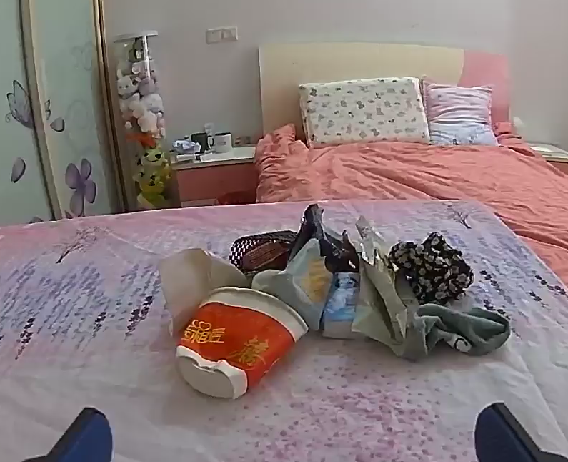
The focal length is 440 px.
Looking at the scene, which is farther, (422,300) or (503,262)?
(503,262)

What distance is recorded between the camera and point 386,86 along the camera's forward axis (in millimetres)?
2313

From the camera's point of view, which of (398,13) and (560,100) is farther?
(560,100)

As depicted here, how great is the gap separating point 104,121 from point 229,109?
0.741 m

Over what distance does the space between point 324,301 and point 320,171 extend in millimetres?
1498

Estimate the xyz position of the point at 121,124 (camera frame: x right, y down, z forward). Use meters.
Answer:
(-0.964, -0.657, 2.465)

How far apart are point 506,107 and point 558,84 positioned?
566mm

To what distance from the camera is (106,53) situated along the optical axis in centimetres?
232.5

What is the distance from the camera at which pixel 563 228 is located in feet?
4.113

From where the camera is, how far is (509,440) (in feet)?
0.272

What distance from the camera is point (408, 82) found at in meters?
2.325

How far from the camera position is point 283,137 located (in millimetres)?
2239

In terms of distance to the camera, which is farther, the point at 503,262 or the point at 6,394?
the point at 503,262

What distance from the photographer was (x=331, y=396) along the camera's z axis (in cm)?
30.4

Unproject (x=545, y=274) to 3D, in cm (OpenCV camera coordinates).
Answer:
(31.2, 4.3, 45.7)

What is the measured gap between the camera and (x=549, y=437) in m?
0.242

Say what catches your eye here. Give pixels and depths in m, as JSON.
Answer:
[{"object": "black flowered cloth", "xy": [431, 262], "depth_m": 0.393}, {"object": "grey-green cloth", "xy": [463, 330], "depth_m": 0.339}, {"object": "pink flowered cloth", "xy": [13, 370], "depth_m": 0.337}]

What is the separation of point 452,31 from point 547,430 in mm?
2703
